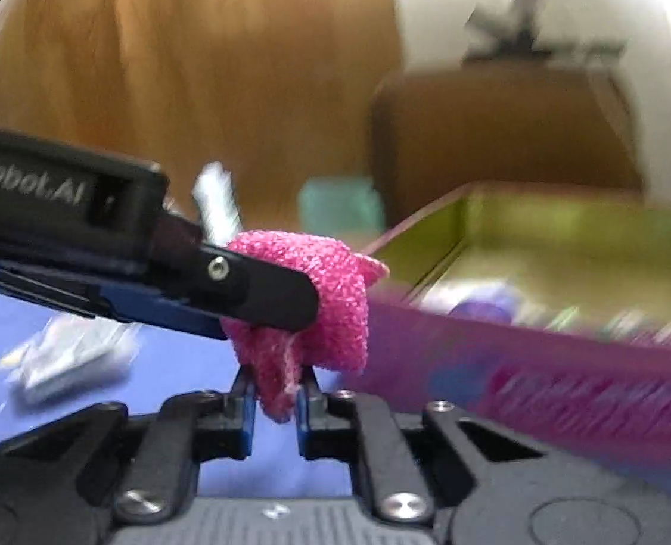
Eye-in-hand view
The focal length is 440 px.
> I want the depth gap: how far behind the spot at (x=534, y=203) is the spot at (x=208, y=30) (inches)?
Roughly 3.8 in.
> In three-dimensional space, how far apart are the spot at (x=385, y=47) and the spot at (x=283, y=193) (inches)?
Roughly 9.6 in.
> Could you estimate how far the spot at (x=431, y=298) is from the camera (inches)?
Roughly 13.7 in.
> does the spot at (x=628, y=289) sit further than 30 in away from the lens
No.
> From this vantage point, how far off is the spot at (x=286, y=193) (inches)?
Roughly 23.9 in.
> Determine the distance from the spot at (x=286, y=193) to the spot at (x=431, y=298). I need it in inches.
Roughly 12.7 in.
